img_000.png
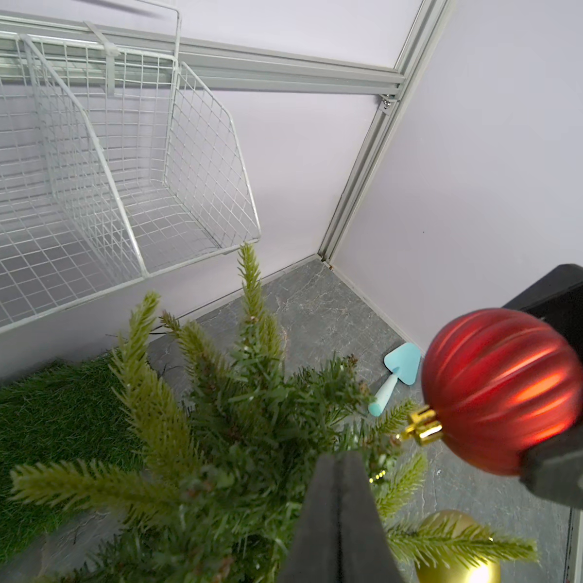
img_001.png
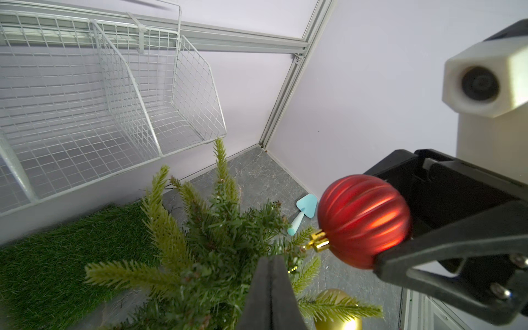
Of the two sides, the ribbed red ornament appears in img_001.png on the right.
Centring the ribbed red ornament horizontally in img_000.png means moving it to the left.
